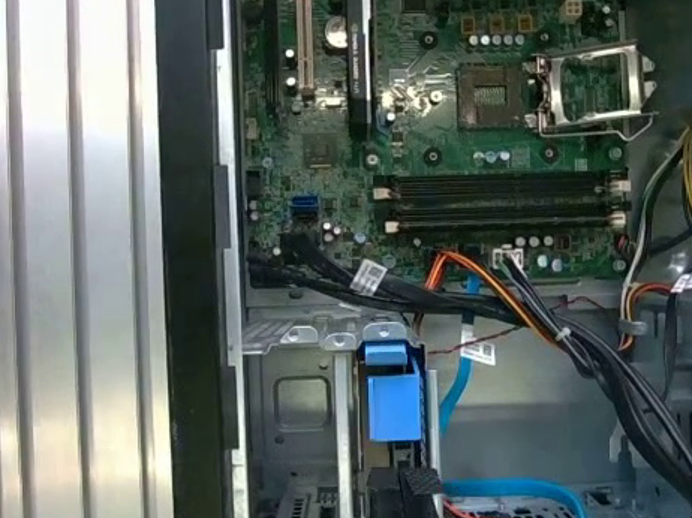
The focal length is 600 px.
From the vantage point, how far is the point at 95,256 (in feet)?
1.303

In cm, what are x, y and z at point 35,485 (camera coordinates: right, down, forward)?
(-20.6, 15.1, 39.4)

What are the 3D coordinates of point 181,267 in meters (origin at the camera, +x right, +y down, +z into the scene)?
(-0.060, 0.003, 0.219)

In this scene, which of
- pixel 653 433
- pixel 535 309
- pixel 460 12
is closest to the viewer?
pixel 653 433

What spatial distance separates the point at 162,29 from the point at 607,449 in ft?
1.202

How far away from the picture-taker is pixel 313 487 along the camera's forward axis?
0.385 meters

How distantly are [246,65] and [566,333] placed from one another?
0.830ft

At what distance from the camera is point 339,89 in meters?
0.377

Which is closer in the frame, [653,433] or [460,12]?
[653,433]

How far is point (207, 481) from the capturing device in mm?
219

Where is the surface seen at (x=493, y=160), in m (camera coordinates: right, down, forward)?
(0.093, -0.062, 0.371)

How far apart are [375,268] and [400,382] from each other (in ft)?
0.264

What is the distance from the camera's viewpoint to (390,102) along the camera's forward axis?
1.242ft

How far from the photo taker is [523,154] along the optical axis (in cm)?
37.7

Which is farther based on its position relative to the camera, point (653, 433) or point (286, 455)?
point (286, 455)

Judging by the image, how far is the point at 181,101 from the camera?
0.724ft

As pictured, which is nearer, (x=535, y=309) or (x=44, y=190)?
(x=535, y=309)

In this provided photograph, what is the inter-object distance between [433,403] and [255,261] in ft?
0.492

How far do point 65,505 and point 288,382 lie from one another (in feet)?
0.557

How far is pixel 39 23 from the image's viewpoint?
0.401 metres

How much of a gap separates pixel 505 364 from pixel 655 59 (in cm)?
21.2

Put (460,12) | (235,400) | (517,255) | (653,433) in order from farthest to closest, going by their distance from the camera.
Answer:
1. (460,12)
2. (517,255)
3. (653,433)
4. (235,400)

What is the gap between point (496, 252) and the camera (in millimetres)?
355
